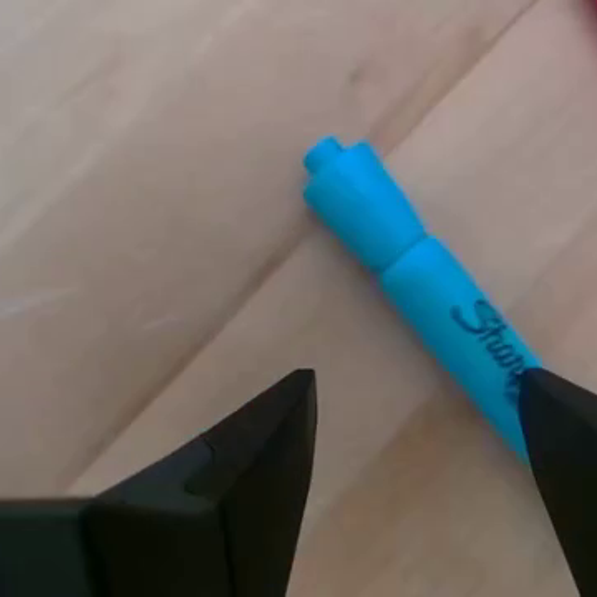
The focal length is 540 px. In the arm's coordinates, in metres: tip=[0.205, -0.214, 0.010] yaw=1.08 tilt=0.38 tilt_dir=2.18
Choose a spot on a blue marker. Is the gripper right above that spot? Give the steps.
Blue marker: at (403, 272)
Going straight down, the gripper lands at: (405, 385)
Offset right in the picture: about -0.003 m
Offset up in the picture: about 0.025 m
Picture right, in the arm's axes = (cos(yaw), sin(yaw)) = (cos(1.08), sin(1.08)) = (0.471, 0.882)
Picture up, in the arm's axes = (-sin(yaw), cos(yaw)) = (-0.882, 0.471)
Move = offset right * picture right + offset up * picture up = -0.003 * (0.471, 0.882) + 0.025 * (-0.882, 0.471) = (-0.023, 0.009) m
Goal = tip + move = (0.205, -0.214) + (-0.023, 0.009) = (0.182, -0.205) m
Distance to move = sqrt((-0.023)^2 + 0.009^2) = 0.025 m
Lined up (within 0.02 m)? 0.025 >= 0.02, so no
